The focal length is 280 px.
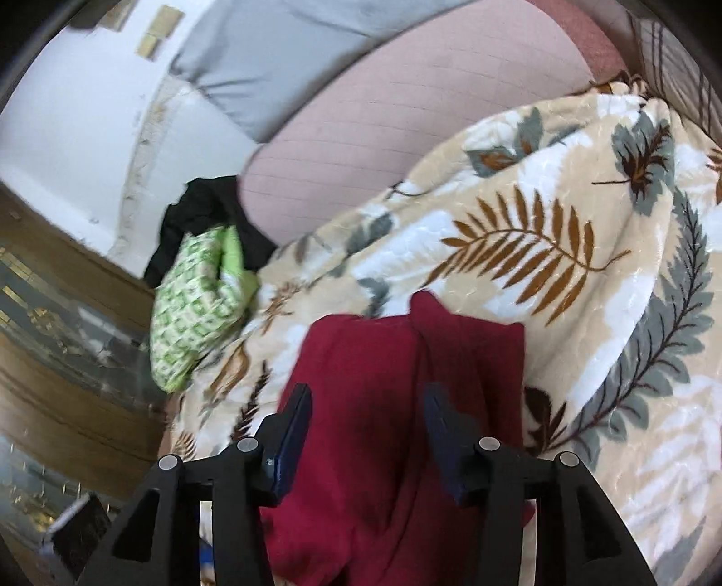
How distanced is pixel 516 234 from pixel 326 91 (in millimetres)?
380

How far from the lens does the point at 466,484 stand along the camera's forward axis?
6.0 cm

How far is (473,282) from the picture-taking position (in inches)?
9.51

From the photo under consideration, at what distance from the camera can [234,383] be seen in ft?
1.49

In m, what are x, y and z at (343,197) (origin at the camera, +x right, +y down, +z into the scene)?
(-0.028, -0.148, 0.416)

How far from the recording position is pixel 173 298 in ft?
1.72

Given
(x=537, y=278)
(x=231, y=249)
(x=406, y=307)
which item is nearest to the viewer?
(x=537, y=278)

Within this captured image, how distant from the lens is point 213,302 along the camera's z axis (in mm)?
488

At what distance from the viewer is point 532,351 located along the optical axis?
17.3cm

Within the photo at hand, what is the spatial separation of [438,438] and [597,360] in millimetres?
130

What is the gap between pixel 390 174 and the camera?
0.37 meters

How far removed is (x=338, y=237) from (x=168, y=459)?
0.41 meters

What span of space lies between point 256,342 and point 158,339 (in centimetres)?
36.0

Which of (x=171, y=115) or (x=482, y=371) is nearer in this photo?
(x=482, y=371)

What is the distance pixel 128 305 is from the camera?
956mm

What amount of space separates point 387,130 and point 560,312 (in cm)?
30.9

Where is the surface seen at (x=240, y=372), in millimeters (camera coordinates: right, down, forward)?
(-222, 142, 465)

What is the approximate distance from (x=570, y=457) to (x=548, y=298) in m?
0.15

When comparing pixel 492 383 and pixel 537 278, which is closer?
pixel 492 383

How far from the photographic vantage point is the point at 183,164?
670mm

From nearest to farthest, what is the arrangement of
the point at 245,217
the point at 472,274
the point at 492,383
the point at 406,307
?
the point at 492,383 → the point at 472,274 → the point at 406,307 → the point at 245,217

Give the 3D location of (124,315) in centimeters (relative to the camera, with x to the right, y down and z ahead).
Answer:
(-107.3, 6.9, 93.3)

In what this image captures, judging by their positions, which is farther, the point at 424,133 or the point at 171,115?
the point at 171,115
